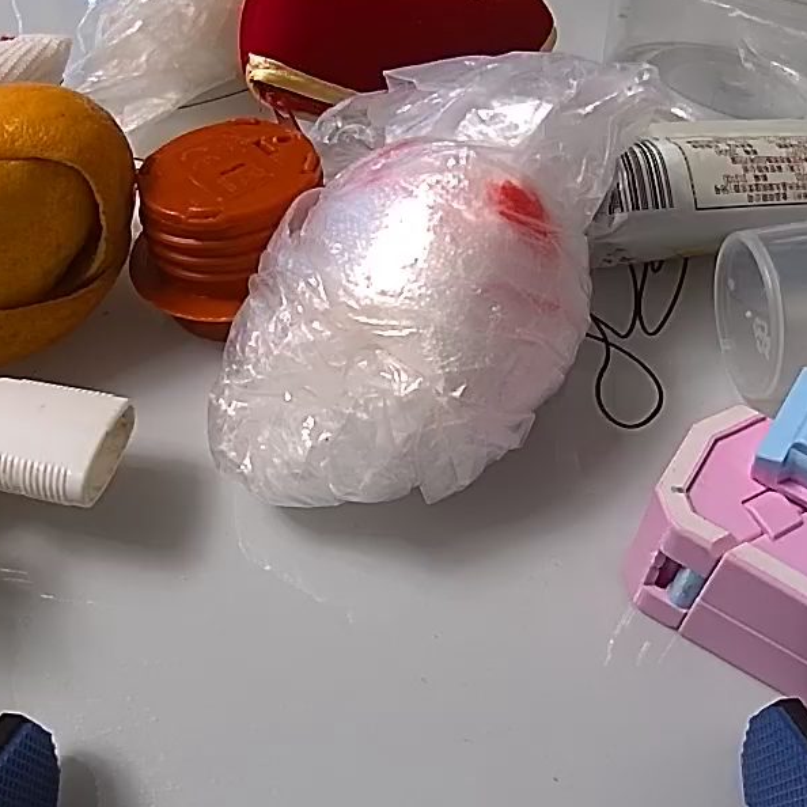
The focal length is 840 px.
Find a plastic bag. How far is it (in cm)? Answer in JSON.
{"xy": [410, 315], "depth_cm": 11.2}
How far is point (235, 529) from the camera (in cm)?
13.1
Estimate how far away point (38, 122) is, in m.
0.12
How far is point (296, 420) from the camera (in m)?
0.12
